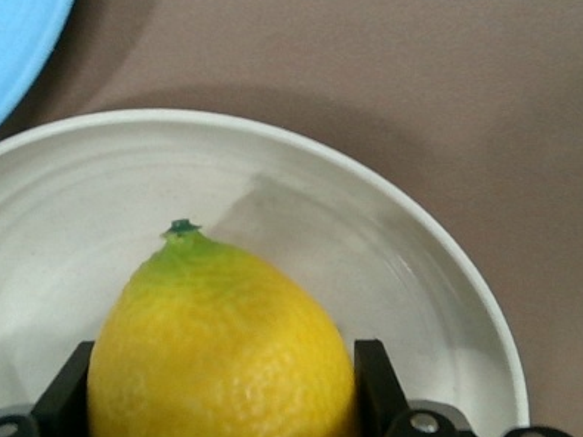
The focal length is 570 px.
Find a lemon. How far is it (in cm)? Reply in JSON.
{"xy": [225, 400], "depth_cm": 11.0}
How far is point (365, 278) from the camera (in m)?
0.168
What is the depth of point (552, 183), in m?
0.160
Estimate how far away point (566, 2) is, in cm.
14.3
